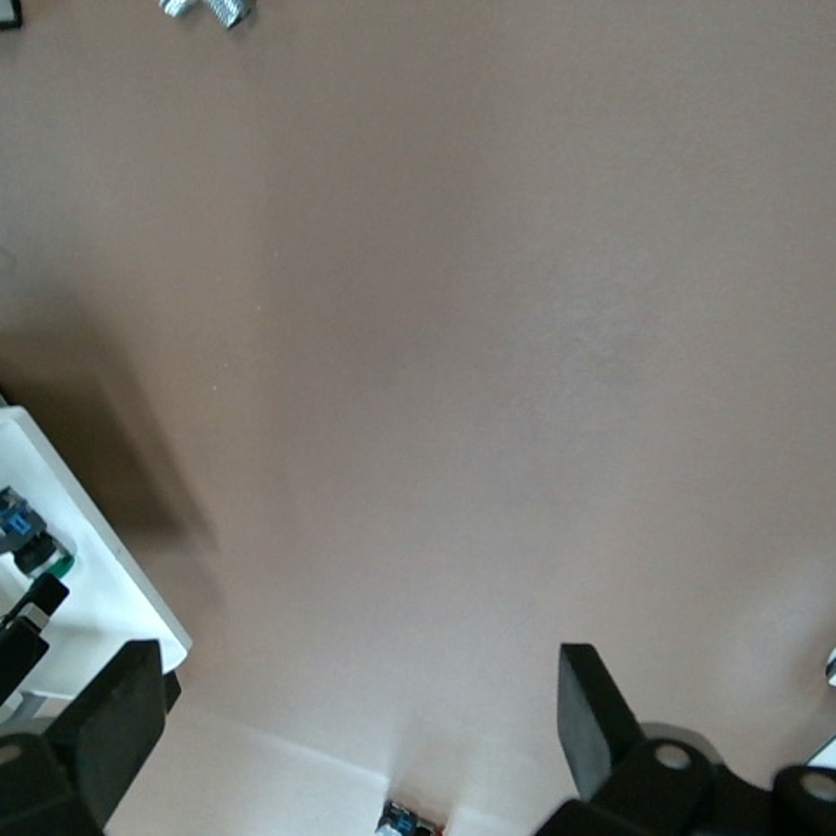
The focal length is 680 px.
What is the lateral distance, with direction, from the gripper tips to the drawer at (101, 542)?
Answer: 20.9 centimetres to the left
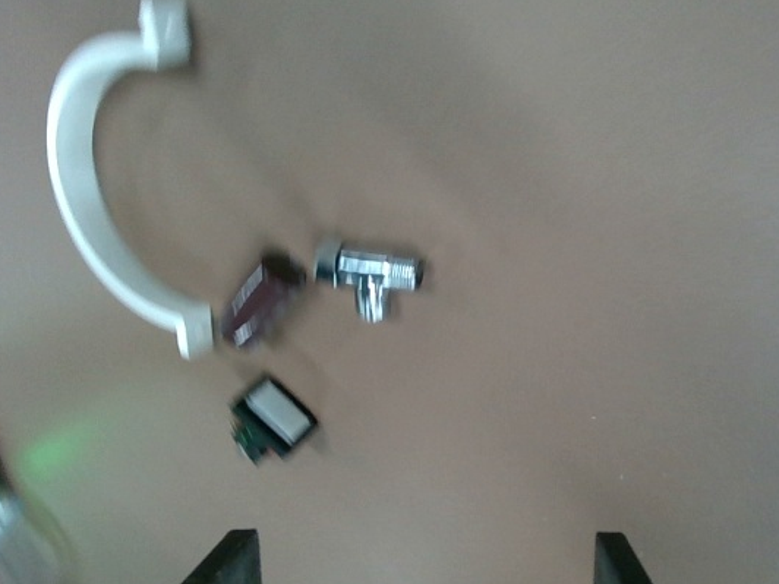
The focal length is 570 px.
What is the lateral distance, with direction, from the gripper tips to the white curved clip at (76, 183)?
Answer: 22.8 centimetres to the left
